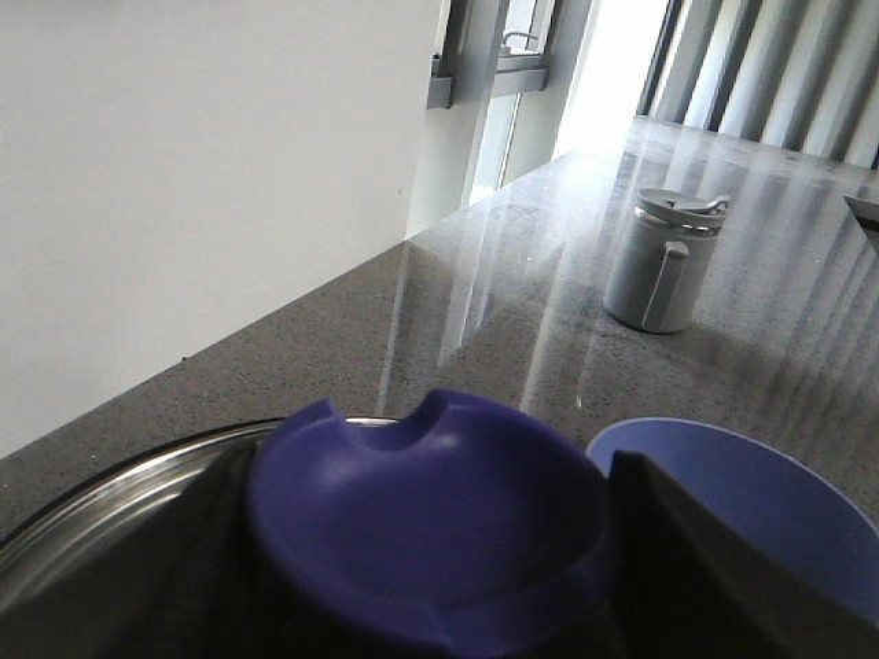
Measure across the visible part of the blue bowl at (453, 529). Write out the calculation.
True size ≈ 5.2 cm
Edge pixels: (250, 479), (615, 558)
Size in the image = √((615 - 250)² + (558 - 479)²) = 373 px
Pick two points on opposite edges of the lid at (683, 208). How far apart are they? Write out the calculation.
True size ≈ 8.2 cm
Edge pixels: (637, 204), (723, 212)
Size in the image = √((723 - 637)² + (212 - 204)²) = 86 px
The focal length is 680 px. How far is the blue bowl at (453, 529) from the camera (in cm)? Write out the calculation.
Distance from the camera = focal length · true size / size in the image = 680 · 5.2 / 373 = 9.5 cm
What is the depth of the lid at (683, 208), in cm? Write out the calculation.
Distance from the camera = focal length · true size / size in the image = 680 · 8.2 / 86 = 64.8 cm
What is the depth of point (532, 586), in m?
0.086
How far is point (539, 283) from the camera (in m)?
0.732
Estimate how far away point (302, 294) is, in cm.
60.0
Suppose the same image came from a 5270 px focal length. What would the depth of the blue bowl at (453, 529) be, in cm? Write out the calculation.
Distance from the camera = focal length · true size / size in the image = 5270 · 5.2 / 373 = 73.5 cm
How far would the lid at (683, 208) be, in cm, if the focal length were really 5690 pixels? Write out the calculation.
Distance from the camera = focal length · true size / size in the image = 5690 · 8.2 / 86 = 542.5 cm
